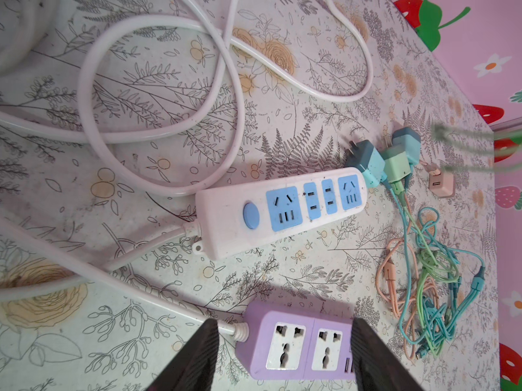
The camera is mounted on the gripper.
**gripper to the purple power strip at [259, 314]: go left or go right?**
Left.

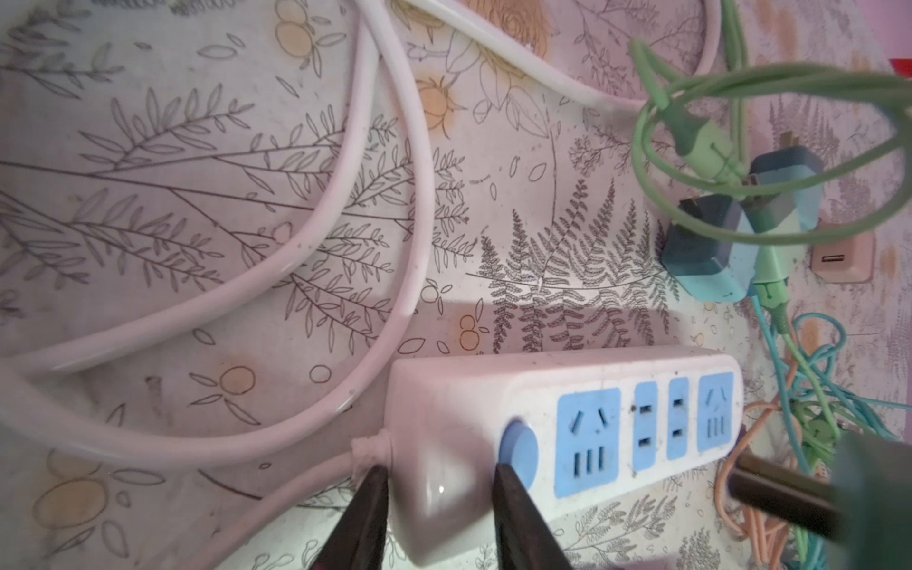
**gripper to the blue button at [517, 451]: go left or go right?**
Right.

